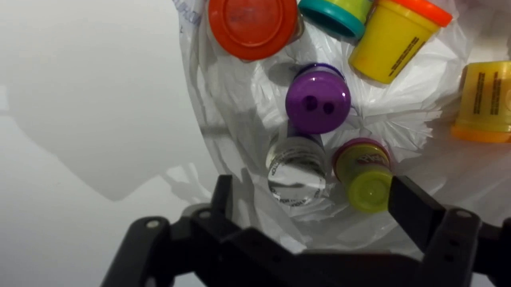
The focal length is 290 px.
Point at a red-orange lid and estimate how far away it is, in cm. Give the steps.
Location: (252, 24)
Opposite edges: (211, 30), (294, 30)
Apparent size = 294 − 211 = 83 px
Actual size ≈ 4.1 cm
Distance = focal length × actual size ÷ apparent size = 290 × 4.1 ÷ 83 = 14.3 cm
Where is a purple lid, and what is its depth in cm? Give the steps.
Location: (318, 98)
Opposite edges: (286, 107), (349, 91)
Apparent size = √((349 − 286)² + (107 − 91)²) = 65 px
Actual size ≈ 4.3 cm
Distance = focal length × actual size ÷ apparent size = 290 × 4.3 ÷ 65 = 19.2 cm
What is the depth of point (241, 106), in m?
0.259
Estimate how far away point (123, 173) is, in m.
0.326
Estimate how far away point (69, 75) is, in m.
0.289
